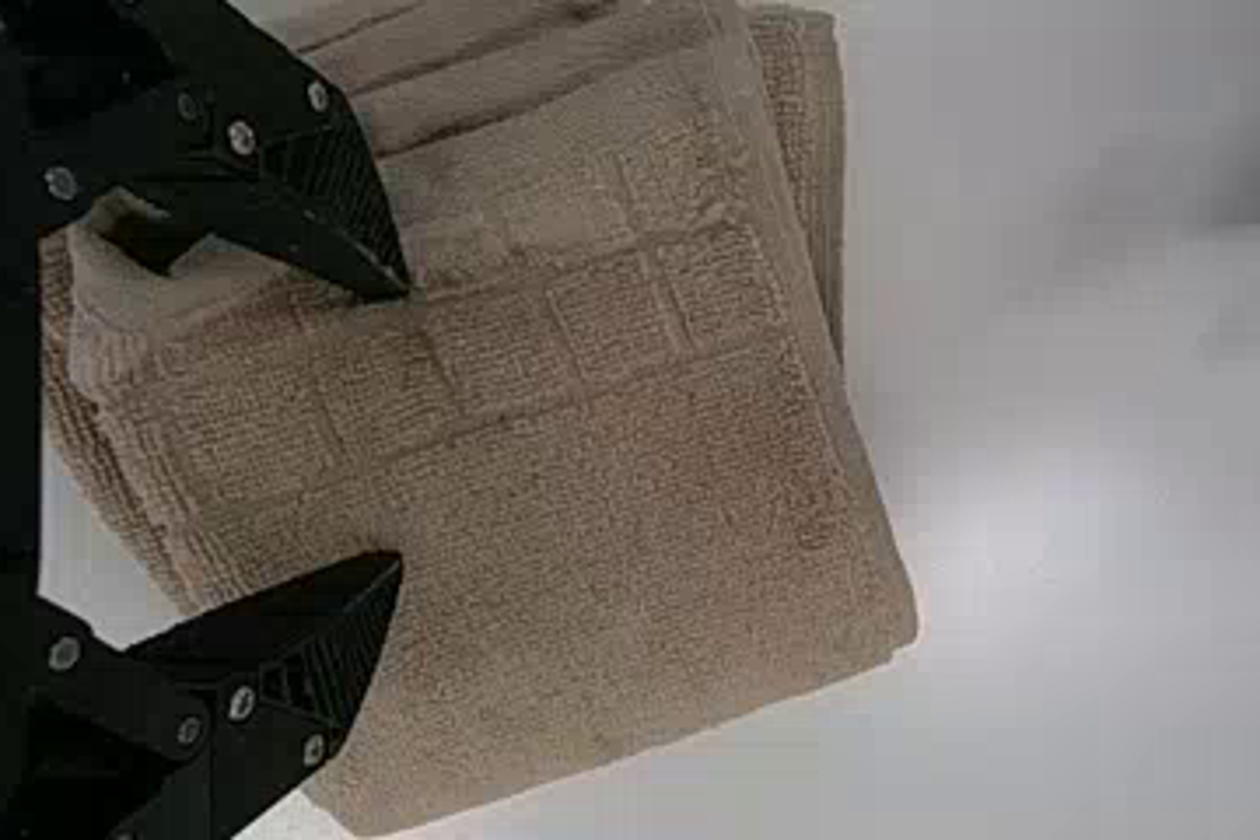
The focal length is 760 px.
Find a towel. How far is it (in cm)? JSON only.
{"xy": [568, 428], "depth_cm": 20.2}
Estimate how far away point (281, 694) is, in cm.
14.1
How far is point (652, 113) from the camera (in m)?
0.182
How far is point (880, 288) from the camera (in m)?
0.241
